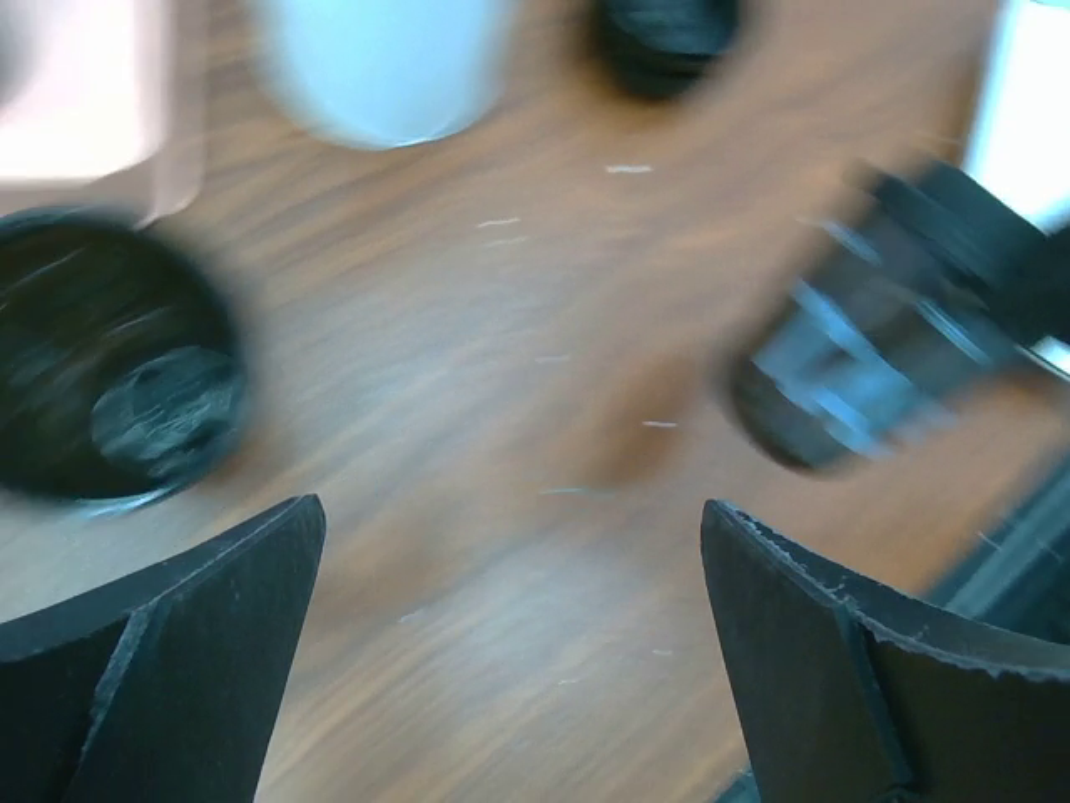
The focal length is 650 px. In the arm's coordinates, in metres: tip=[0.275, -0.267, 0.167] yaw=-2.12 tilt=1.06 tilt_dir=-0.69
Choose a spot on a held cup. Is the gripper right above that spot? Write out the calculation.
Held cup: at (820, 395)
Spot straight below the gripper: (438, 526)
Offset right in the image ≈ 0.118 m
Offset up in the image ≈ 0.043 m
Image right, in the arm's axes = (cos(yaw), sin(yaw)) = (cos(-2.12), sin(-2.12)) = (-0.522, -0.853)
Image up, in the arm's axes = (-sin(yaw), cos(yaw)) = (0.853, -0.522)
Move = offset right * image right + offset up * image up = 0.118 * (-0.522, -0.853) + 0.043 * (0.853, -0.522) = (-0.025, -0.123) m
Goal = tip + move = (0.275, -0.267) + (-0.025, -0.123) = (0.250, -0.390) m
Distance to move = sqrt((-0.025)^2 + (-0.123)^2) = 0.126 m
Lined up (within 0.02 m)? 0.126 >= 0.02, so no
